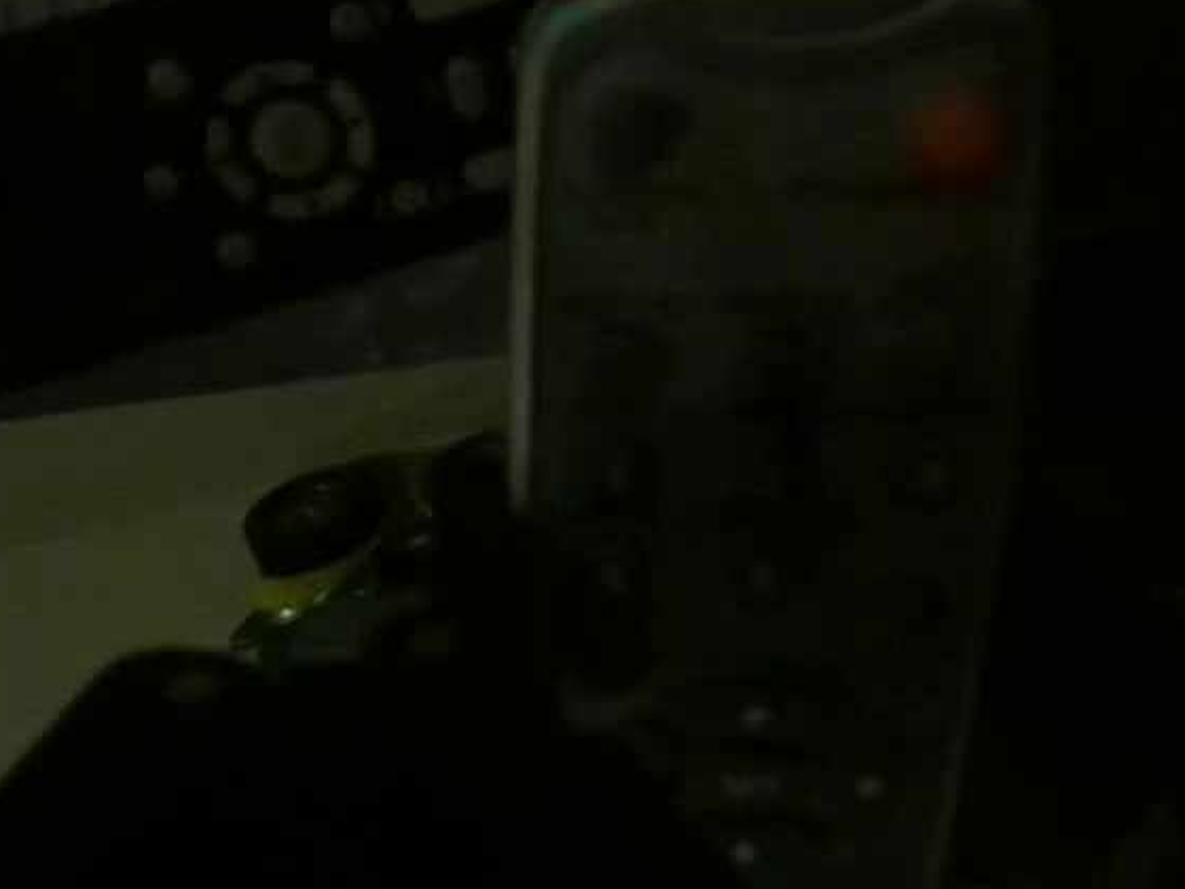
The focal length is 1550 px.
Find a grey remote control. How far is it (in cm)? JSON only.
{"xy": [781, 102], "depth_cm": 13.9}
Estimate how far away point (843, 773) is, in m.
0.16
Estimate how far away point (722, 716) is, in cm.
15.8
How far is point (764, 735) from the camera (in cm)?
15.8
